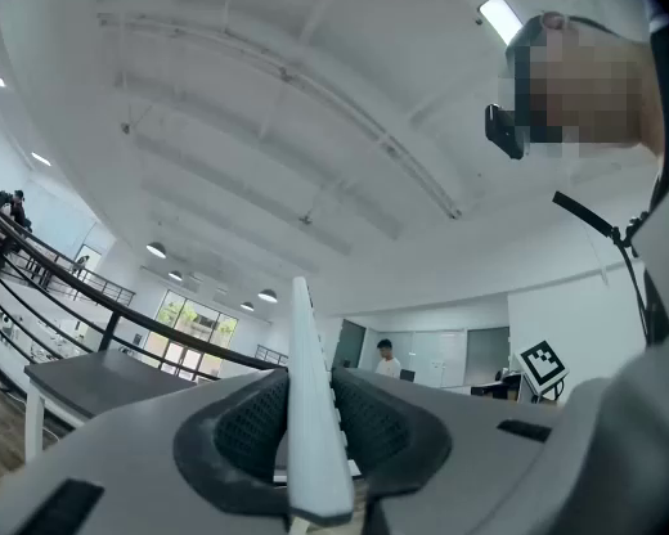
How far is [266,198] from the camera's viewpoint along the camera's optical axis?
4.106 meters

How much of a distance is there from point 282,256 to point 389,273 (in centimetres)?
334.0

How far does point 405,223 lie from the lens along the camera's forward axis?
3.744 m

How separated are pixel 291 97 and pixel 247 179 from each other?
2.075m

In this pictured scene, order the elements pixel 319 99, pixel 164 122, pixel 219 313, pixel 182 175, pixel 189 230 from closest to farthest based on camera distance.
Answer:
pixel 319 99 → pixel 164 122 → pixel 182 175 → pixel 189 230 → pixel 219 313

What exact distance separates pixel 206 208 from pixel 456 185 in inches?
231.05

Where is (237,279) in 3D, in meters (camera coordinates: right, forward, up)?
(-4.080, 7.593, -0.508)

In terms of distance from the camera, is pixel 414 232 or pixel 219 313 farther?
pixel 219 313

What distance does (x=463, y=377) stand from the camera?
3520mm

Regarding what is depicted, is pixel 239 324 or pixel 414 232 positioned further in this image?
pixel 239 324

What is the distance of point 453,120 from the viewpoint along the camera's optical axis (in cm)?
181.9

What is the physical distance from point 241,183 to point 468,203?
4350 millimetres

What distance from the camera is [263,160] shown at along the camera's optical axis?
3159 millimetres

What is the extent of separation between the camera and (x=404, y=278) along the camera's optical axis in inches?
135.93

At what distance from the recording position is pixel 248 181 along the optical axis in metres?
3.717

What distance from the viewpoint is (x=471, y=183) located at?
2.461m

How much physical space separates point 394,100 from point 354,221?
8.241 ft

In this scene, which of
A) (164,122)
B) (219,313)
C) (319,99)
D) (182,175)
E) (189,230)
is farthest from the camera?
(219,313)

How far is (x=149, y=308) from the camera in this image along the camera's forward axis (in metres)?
5.475

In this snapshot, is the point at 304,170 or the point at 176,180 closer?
the point at 304,170

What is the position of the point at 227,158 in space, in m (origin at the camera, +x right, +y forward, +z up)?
(-2.064, 3.222, 2.175)

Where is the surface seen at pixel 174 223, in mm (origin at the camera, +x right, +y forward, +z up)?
(-5244, 5153, 1525)

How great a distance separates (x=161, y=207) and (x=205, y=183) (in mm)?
2493
